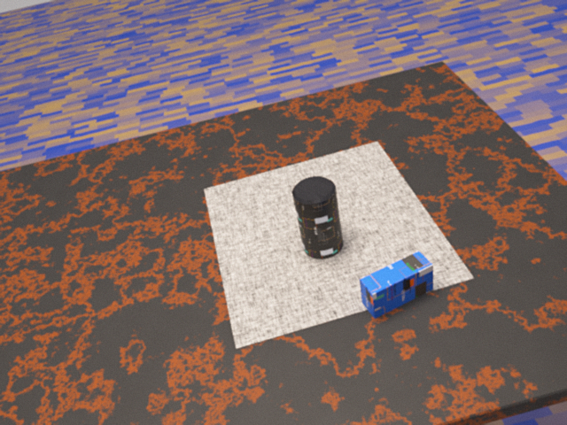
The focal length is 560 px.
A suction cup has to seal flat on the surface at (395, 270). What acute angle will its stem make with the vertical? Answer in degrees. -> 0
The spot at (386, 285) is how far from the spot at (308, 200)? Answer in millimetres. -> 166
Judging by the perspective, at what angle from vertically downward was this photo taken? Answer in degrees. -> 51
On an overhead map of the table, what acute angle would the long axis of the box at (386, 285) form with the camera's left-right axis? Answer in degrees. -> 25
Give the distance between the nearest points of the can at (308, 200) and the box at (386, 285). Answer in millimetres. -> 104
